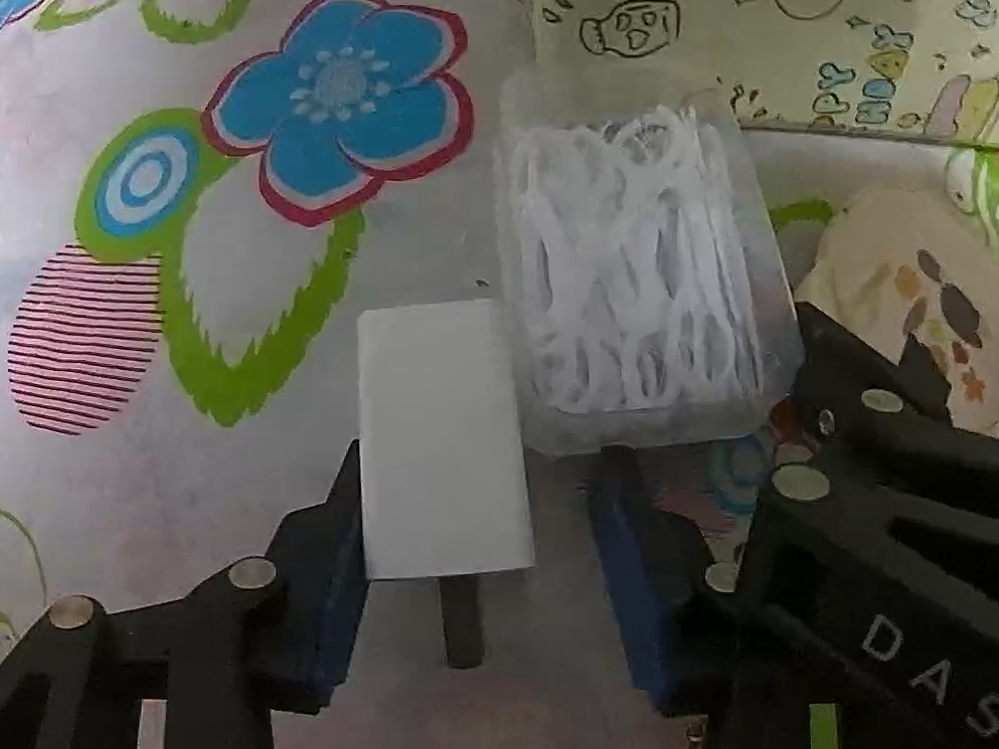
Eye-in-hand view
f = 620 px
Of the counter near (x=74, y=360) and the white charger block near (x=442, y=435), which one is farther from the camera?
counter
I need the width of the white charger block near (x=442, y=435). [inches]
1.0
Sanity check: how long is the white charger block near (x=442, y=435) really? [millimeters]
43
